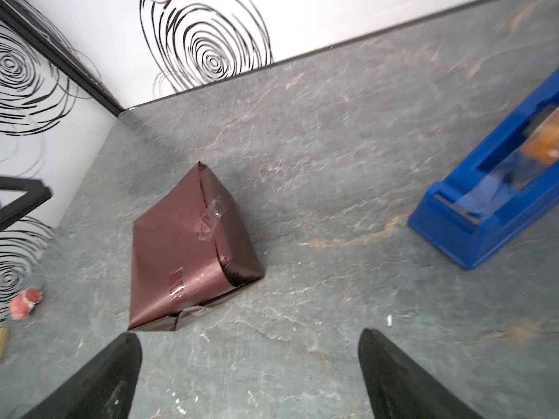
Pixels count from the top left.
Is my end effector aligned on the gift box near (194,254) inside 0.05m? no
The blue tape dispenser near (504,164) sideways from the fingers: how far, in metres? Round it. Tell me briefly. Close to 0.18m right.
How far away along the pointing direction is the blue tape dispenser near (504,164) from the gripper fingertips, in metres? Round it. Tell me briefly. 0.10m along the approach axis.
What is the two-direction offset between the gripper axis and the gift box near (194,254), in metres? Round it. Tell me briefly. Go 0.06m left and 0.06m down.
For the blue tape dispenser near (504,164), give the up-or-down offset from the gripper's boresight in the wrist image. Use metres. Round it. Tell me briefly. A correction of 0.04m up.
